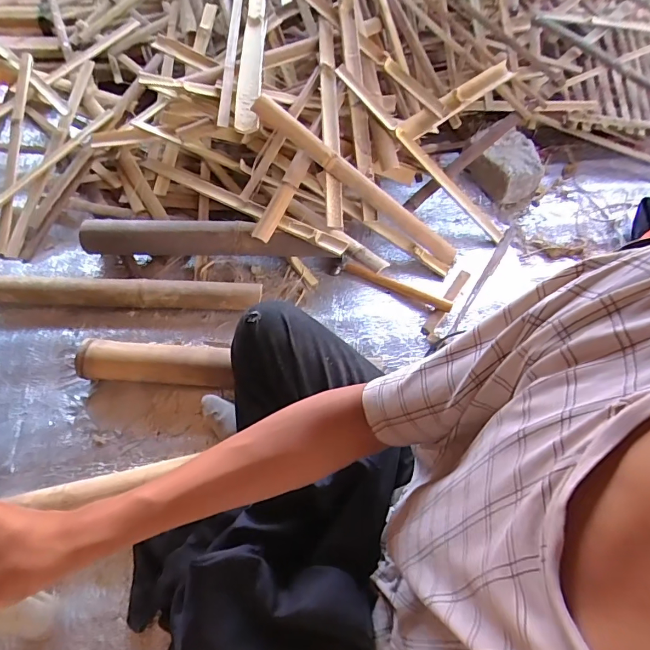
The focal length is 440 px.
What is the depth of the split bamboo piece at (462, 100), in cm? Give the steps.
Opposite edges: (397, 136), (507, 68)
Actual size ≈ 29.4 cm
Size in the image = sqrt((507 - 397)^2 + (136 - 68)^2) = 129 px
Depth = focal length * actual size / size in the image = 440 * 29.4 / 129 = 100.3 cm
